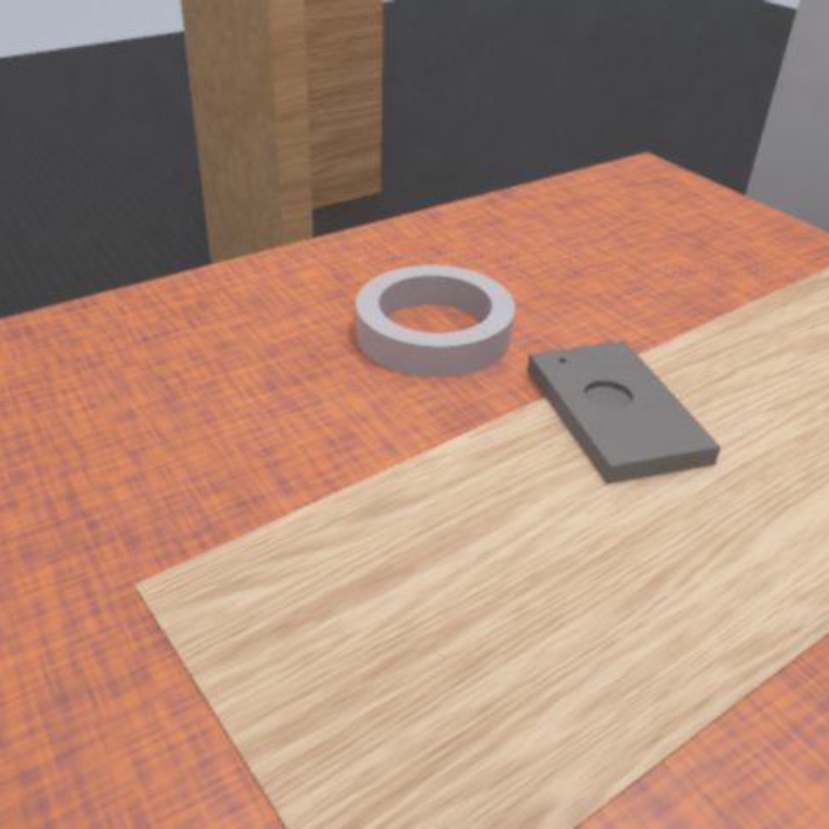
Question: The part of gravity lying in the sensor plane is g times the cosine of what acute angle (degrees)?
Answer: roughly 37 deg

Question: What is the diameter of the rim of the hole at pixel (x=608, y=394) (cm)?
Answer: roughly 3 cm

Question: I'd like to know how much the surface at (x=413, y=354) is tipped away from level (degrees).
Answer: roughly 90 deg

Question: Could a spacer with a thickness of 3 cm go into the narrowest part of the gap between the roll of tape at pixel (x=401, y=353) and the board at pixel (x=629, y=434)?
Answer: nope

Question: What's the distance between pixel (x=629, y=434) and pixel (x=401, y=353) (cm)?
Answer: roughly 15 cm

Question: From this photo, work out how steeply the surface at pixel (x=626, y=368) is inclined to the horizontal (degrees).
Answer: roughly 0 deg

